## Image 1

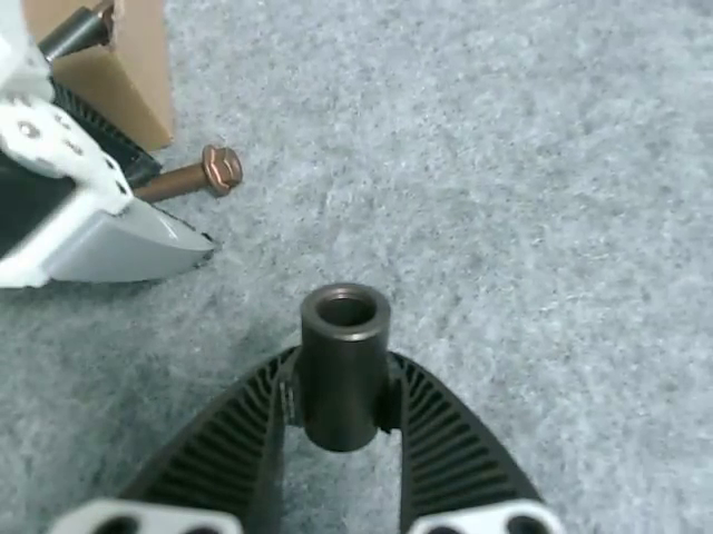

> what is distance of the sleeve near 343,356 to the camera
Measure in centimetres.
approx. 10.5 cm
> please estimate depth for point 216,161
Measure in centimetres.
approx. 20.2 cm
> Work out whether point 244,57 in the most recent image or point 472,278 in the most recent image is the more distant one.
point 244,57 in the most recent image
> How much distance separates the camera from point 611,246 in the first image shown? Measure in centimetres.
approx. 17.5 cm
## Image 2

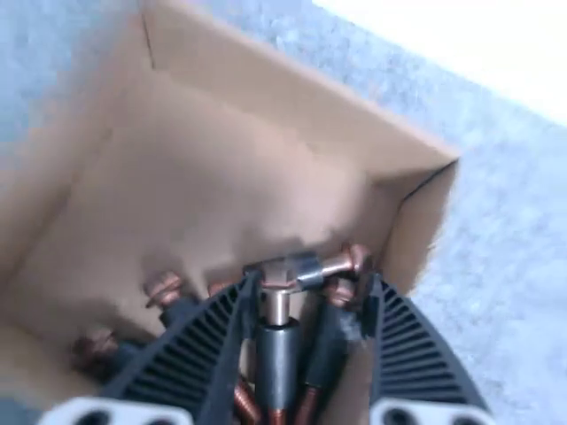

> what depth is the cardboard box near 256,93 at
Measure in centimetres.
approx. 19.4 cm
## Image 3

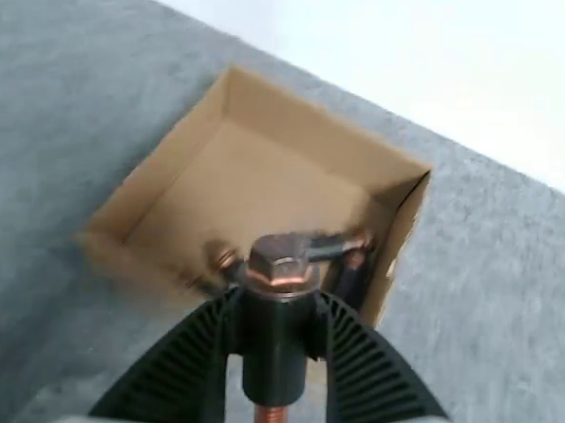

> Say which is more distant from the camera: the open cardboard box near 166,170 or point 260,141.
point 260,141
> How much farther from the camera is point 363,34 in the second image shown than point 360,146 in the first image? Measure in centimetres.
3.7 cm
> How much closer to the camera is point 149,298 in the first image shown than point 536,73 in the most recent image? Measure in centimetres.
10.7 cm
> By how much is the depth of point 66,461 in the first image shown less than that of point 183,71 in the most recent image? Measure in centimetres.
18.9 cm
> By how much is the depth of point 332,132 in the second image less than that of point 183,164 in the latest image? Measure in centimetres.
10.2 cm
